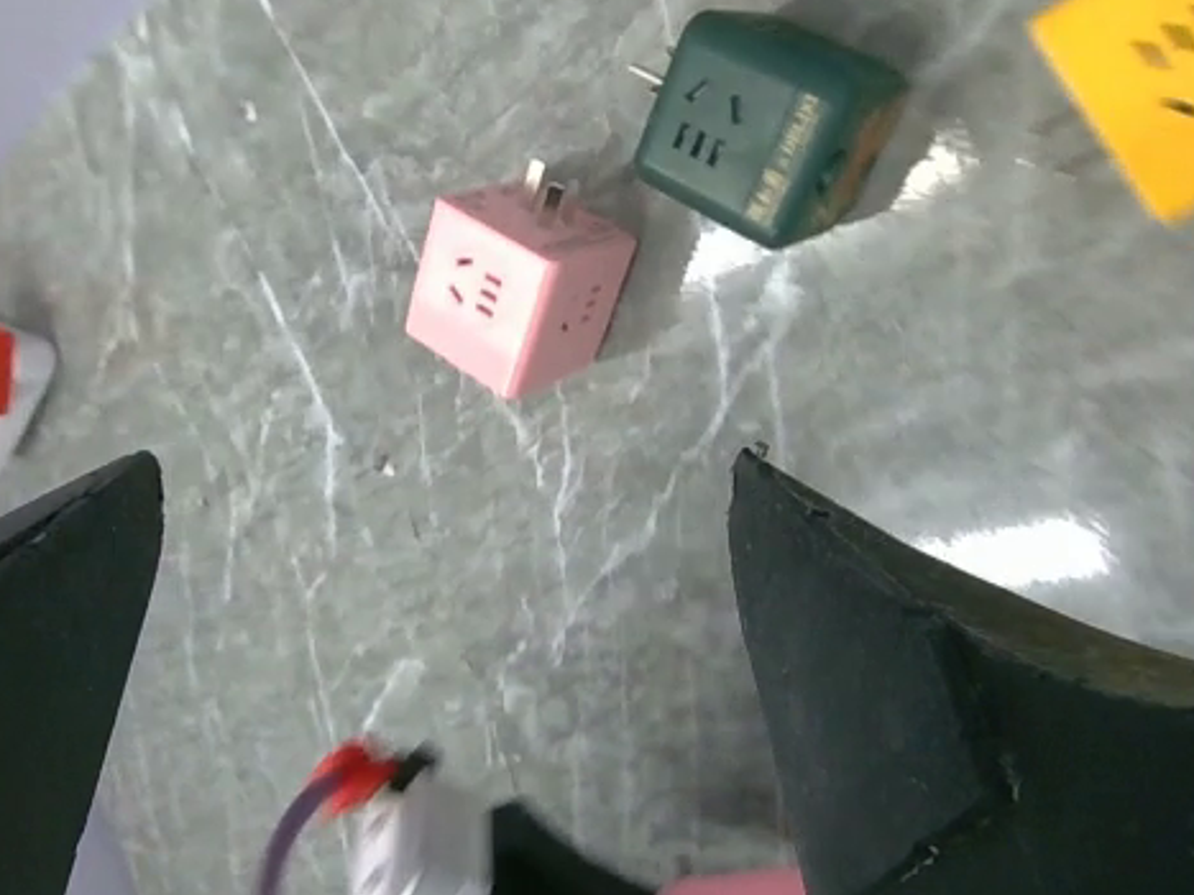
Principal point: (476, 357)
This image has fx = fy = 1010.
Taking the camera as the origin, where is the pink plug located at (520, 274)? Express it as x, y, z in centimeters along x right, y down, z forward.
(1.6, -3.0, 35.8)
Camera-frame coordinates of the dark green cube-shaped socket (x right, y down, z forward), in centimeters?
(8.6, -6.9, 29.1)
